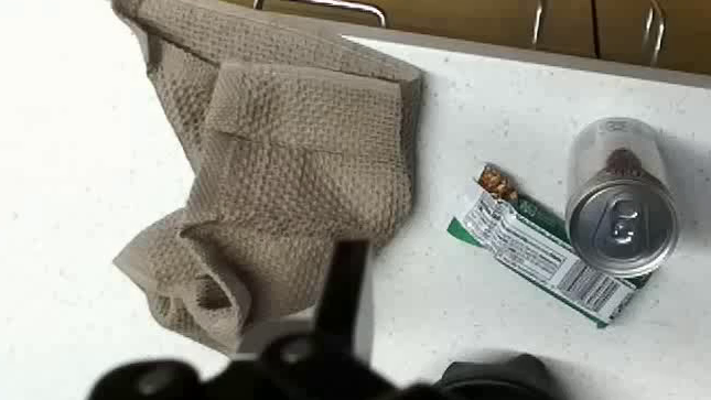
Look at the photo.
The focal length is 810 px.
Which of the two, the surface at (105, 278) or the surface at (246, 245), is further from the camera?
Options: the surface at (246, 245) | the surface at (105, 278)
the surface at (105, 278)
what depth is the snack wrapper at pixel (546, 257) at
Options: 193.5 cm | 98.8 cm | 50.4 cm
50.4 cm
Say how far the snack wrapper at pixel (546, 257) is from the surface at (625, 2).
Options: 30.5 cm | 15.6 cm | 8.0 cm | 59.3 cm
59.3 cm
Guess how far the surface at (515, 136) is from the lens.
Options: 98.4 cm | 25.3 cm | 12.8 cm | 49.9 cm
49.9 cm
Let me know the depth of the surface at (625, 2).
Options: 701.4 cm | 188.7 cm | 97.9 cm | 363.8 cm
97.9 cm
